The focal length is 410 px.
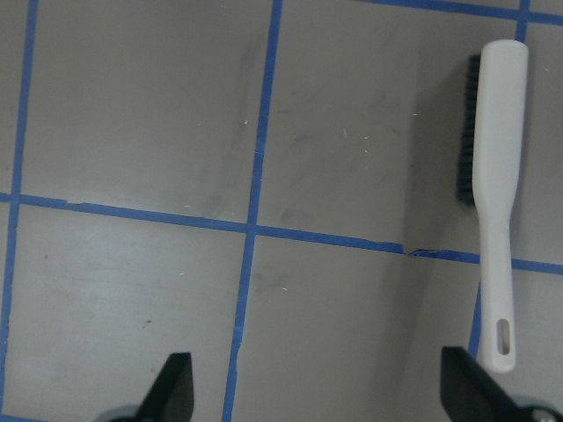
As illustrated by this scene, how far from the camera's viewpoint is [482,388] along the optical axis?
115mm

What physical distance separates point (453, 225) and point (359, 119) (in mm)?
141

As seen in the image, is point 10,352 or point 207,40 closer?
point 207,40

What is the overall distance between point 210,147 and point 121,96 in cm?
10.2

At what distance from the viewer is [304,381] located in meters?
0.420

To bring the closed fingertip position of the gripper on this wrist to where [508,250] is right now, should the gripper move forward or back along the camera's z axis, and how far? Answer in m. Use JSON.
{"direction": "forward", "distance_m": 0.182}

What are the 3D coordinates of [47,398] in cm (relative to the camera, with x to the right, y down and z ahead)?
(-24.9, 19.7, 43.0)

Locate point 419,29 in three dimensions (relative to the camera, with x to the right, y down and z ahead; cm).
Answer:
(13.1, -17.7, 39.2)

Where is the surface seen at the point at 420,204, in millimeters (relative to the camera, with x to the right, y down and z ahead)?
(136, -8, 404)

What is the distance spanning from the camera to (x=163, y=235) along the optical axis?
1.359 ft

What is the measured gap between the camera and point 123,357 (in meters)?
0.424

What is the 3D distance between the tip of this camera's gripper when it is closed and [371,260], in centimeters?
26.1

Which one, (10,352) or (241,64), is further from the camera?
(10,352)

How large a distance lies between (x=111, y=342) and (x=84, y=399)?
0.228ft

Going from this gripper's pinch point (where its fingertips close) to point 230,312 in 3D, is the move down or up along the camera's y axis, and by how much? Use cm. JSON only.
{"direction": "down", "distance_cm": 4.5}

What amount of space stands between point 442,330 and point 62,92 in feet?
1.478

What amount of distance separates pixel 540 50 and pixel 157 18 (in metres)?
0.372

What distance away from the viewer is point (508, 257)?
1.117 feet

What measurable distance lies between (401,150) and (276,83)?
0.139 metres

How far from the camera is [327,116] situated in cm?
40.1

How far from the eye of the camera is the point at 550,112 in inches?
15.50

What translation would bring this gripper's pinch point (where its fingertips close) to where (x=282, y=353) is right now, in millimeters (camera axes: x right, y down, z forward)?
(-12, 87, 258)

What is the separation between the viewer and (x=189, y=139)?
1.335 ft

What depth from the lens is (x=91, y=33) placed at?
403mm
